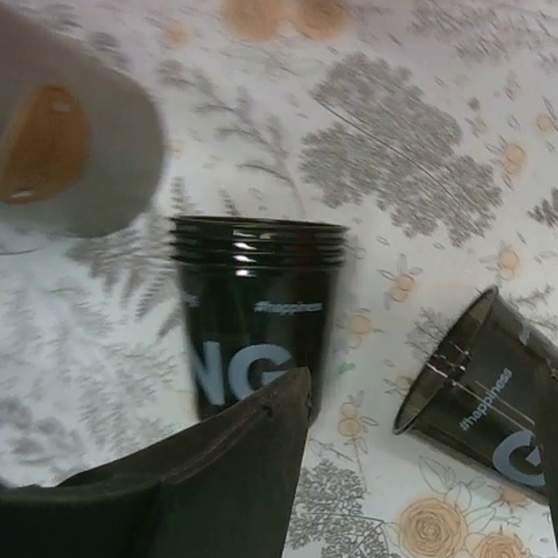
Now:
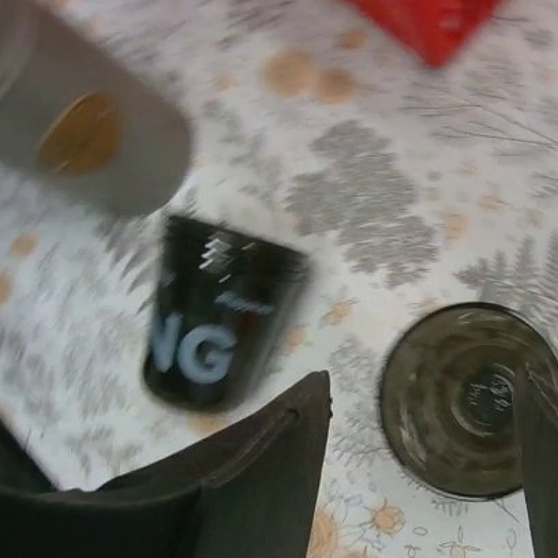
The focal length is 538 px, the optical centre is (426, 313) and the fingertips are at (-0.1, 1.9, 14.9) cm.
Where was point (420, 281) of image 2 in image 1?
[490, 230]
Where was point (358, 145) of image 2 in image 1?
[372, 83]
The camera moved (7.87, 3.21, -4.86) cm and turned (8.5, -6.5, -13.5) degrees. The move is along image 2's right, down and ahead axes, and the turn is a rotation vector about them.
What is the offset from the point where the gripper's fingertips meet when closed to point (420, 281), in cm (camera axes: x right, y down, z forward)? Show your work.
In image 1: (490, 230)
Lens distortion: small
Corrected for the turn = (490, 230) rotated by (-8.5, 6.5, 13.5) degrees = (560, 334)
Disparity in x = 560 - 420 = 140 px
Pixels from centre = 560 - 426 = 134 px
Depth = (focal length * move right - pixels from centre * move ahead) / disparity = (538 * 7.87 - 134 * (-4.86)) / 140 = (4234.06 - (-651.24)) / 140 = 4885.3 / 140 = 34.9 cm
Right of the camera = (x - centre x) * depth / focal length = (420 - 426) * 34.9 / 538 = -0.4 cm
Down from the camera = (y - centre y) * depth / focal length = (281 - 313) * 34.9 / 538 = -2.1 cm
From the fingertips = (right, down, depth) - fingertips = (-0.4, -2.1, 34.9) - (-0.1, 1.9, 14.9) = (-0.3, -4.0, 20.0) cm
Is that point where the fingertips would close? no
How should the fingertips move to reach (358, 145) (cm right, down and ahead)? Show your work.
In image 1: (372, 83)
Lens distortion: small
Corrected for the turn = (372, 83) rotated by (-8.5, 6.5, 13.5) degrees = (477, 173)
Disparity in x = 477 - 358 = 119 px
Pixels from centre = 477 - 426 = 51 px
Depth = (focal length * move right - pixels from centre * move ahead) / disparity = (538 * 7.87 - 51 * (-4.86)) / 119 = (4234.06 - (-247.86)) / 119 = 4481.92 / 119 = 37.7 cm
Right of the camera = (x - centre x) * depth / focal length = (358 - 426) * 37.7 / 538 = -4.8 cm
Down from the camera = (y - centre y) * depth / focal length = (145 - 313) * 37.7 / 538 = -11.8 cm
From the fingertips = (right, down, depth) - fingertips = (-4.8, -11.8, 37.7) - (-0.1, 1.9, 14.9) = (-4.7, -13.7, 22.8) cm
Is that point where the fingertips would close? no
